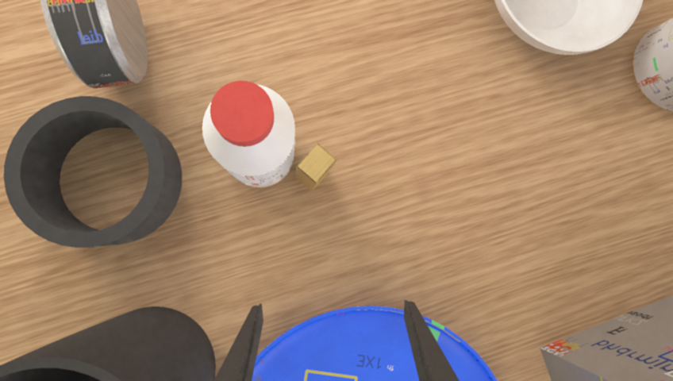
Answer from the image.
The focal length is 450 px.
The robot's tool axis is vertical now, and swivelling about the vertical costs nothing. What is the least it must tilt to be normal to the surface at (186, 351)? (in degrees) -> 88
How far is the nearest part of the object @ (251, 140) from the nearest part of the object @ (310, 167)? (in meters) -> 0.006
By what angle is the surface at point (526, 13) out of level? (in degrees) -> 0
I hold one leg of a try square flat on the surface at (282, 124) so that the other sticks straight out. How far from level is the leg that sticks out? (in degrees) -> 27
